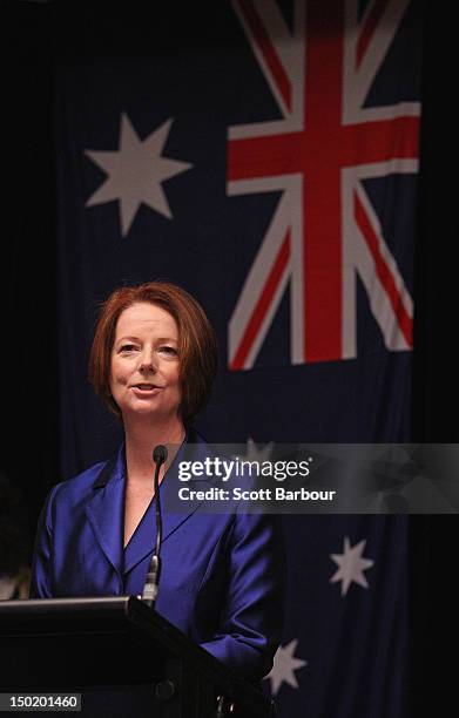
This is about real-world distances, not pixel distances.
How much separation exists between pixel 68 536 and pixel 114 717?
3.58 ft

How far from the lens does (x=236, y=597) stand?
15.3 ft

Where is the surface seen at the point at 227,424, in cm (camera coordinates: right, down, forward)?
(-1, 22, 900)

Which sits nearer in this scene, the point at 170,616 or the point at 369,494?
the point at 170,616

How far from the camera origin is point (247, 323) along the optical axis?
9.11 meters

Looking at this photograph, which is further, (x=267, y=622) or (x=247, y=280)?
(x=247, y=280)

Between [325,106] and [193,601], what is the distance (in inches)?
185

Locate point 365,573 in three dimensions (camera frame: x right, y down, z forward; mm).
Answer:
(439, 691, 8462)

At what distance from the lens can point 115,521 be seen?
191 inches

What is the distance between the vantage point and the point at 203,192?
9.40 meters

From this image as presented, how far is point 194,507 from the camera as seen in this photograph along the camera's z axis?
4.83 m

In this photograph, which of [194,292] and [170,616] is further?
[194,292]

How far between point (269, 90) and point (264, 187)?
357mm

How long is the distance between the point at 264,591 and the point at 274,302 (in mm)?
4483

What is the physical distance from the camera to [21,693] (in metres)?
4.01

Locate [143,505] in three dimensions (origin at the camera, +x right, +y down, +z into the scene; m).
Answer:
(-0.16, 0.27, 4.92)

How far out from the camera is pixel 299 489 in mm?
7811

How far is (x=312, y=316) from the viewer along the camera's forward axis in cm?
897

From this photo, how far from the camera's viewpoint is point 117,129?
9.71 metres

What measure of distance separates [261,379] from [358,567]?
87 centimetres

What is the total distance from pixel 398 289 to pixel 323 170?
0.62m
